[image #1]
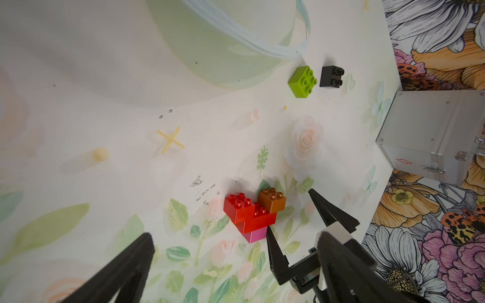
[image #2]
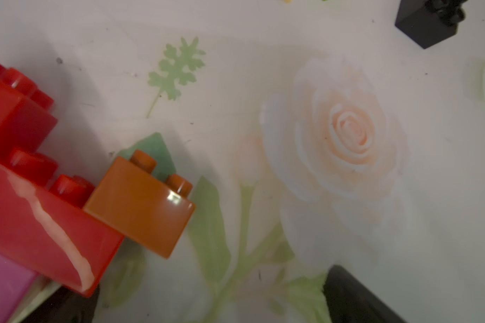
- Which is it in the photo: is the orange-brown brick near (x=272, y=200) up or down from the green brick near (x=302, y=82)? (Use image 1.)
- down
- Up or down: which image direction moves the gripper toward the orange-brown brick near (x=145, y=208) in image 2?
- up
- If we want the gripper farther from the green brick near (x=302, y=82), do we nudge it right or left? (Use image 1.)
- left
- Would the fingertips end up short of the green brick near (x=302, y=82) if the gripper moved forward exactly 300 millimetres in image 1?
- no
